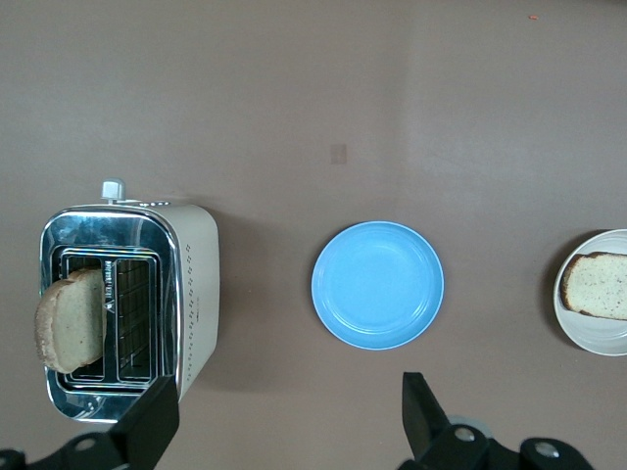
From the camera's view, is it false that the toaster is to the left of the gripper?
A: yes B: no
Answer:
B
Scanning sideways across the image, starting from which edge, right or left, would the toaster turn up sooner?
A: right B: left
Answer:
B
